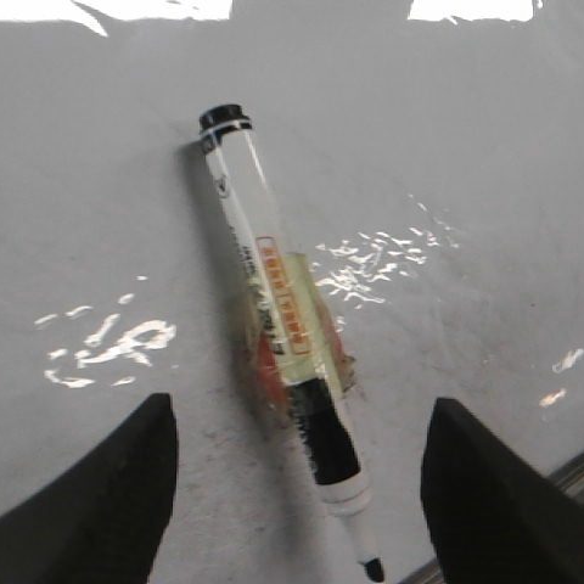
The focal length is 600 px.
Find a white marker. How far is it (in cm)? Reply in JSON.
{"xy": [276, 282], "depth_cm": 15.8}
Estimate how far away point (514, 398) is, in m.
0.25
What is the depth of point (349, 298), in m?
0.20
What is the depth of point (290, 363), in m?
0.16
